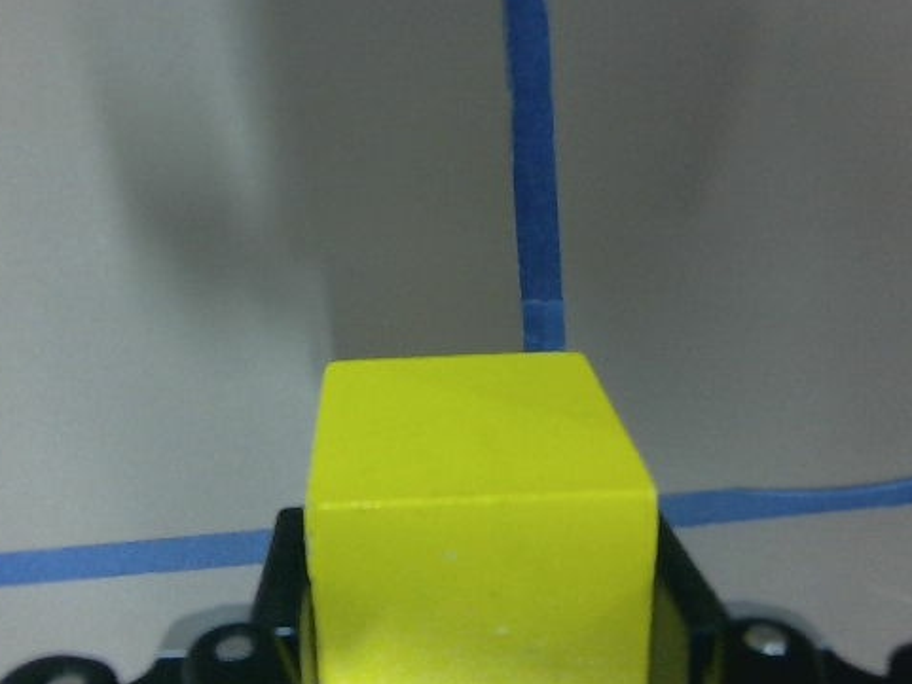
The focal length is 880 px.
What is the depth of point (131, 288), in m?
0.207
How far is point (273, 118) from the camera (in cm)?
19.7
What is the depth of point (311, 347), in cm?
21.1
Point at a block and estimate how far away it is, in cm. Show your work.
Location: (482, 506)
Endpoints: (306, 522), (656, 522)
Apparent size = 656 - 306 = 350 px
True size ~ 5.0 cm
Depth = focal length * true size / apparent size = 880 * 5.0 / 350 = 12.6 cm
